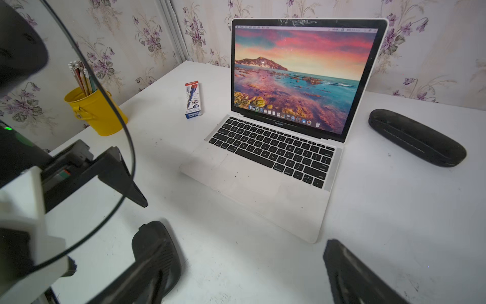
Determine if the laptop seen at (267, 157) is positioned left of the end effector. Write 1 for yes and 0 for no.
0
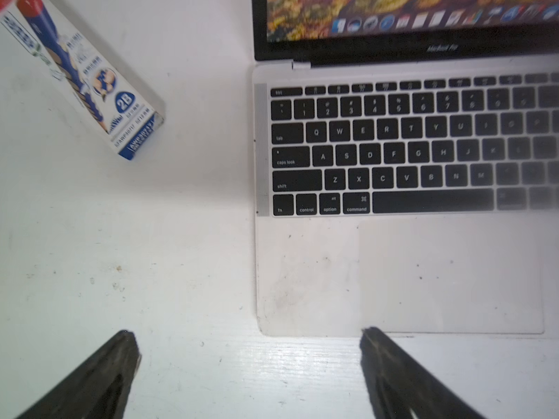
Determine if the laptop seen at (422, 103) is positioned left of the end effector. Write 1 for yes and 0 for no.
0
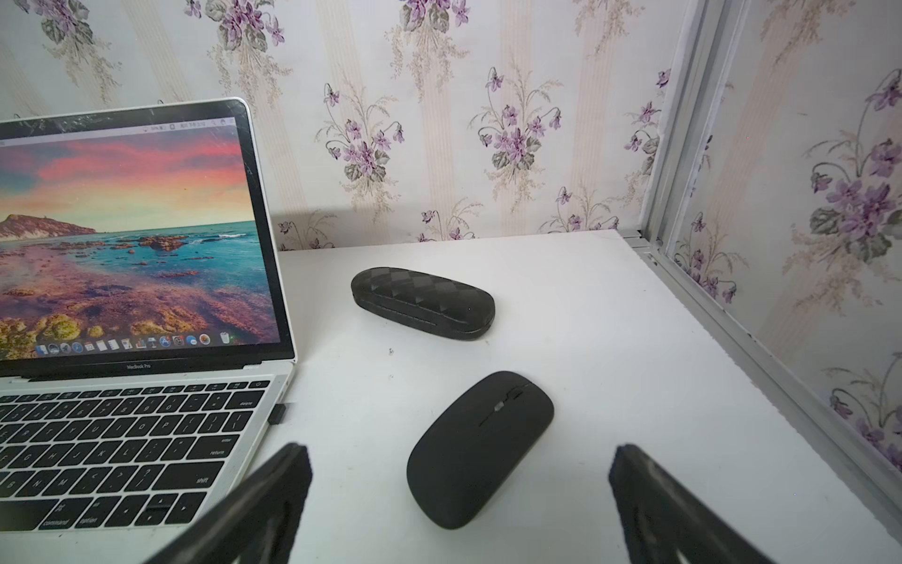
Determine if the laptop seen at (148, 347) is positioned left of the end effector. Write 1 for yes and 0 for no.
1
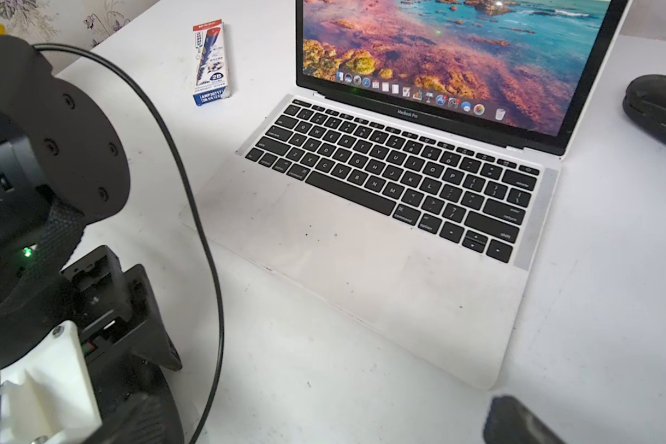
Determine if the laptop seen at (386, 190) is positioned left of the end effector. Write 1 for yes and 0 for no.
0
